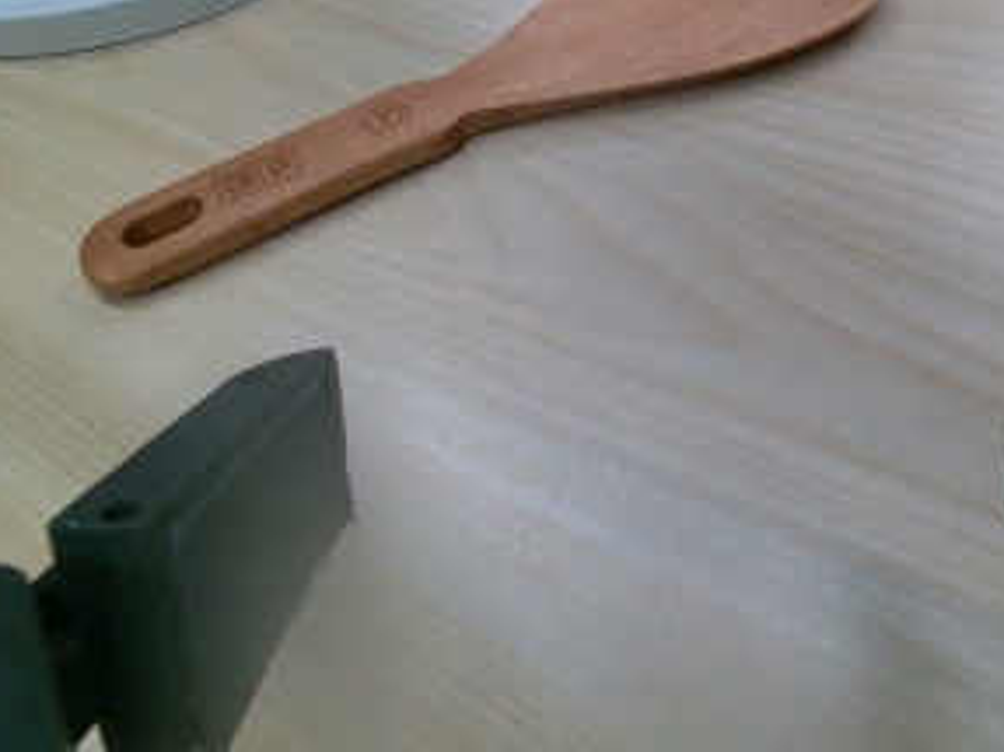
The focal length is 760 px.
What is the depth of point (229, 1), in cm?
23.3
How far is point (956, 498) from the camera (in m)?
0.13
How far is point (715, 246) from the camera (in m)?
0.17
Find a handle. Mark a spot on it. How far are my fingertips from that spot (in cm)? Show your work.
Where the fingertips would meet: pixel (670, 389), depth ~ 11.2 cm
Handle: pixel (197, 218), depth ~ 18.1 cm
Forward = object depth - fingertip depth = 18.1 - 11.2 = 6.9 cm
Right of the fingertips ~ -10.8 cm
Down from the fingertips ~ -3.6 cm
Straight-line distance = sqrt(forward**2 + right**2 + down**2) = sqrt(6.9**2 + (-10.8)**2 + (-3.6)**2) = 13.3 cm
